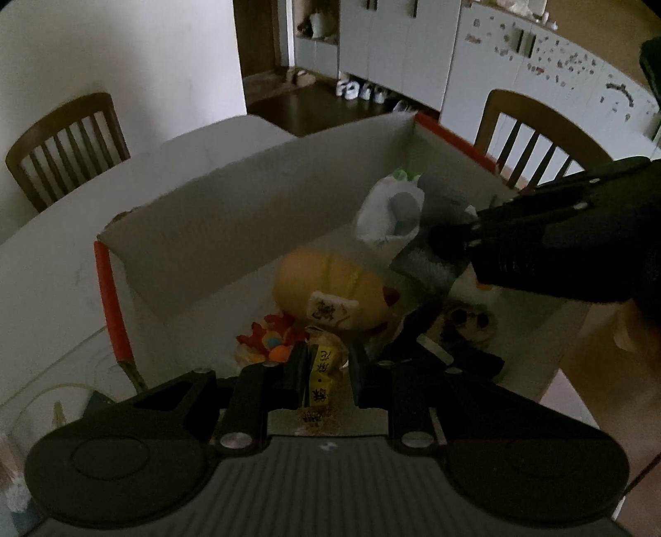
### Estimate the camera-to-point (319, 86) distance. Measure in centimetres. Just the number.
233.1

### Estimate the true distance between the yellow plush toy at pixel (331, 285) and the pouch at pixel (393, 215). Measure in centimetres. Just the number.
6.6

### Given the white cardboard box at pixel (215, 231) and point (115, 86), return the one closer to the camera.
white cardboard box at pixel (215, 231)

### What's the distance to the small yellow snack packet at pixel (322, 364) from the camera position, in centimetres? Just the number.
14.2

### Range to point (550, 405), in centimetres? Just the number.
19.9

